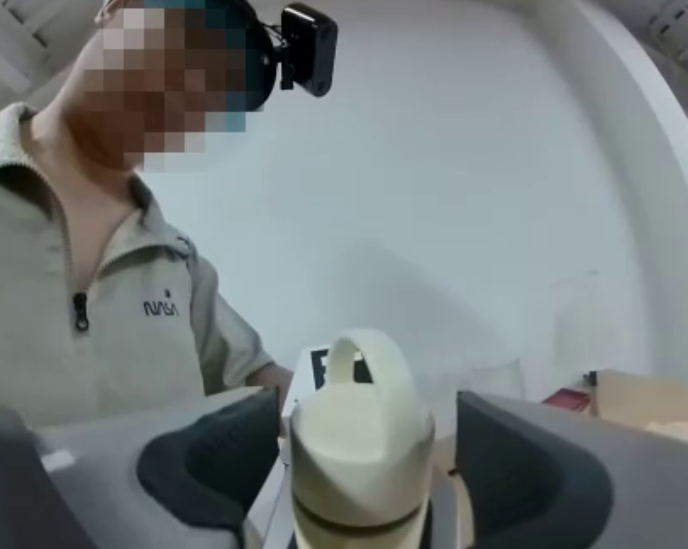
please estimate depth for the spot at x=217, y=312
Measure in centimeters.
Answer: About 34.5 centimeters
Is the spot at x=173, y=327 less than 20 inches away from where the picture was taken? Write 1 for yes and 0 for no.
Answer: 1
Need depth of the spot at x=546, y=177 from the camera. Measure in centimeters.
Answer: About 66.9 centimeters
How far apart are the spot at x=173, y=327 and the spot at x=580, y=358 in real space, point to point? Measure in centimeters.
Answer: About 59.9 centimeters
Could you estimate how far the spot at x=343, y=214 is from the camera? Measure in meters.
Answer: About 0.668 meters
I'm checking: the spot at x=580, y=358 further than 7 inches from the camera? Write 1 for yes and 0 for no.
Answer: 1
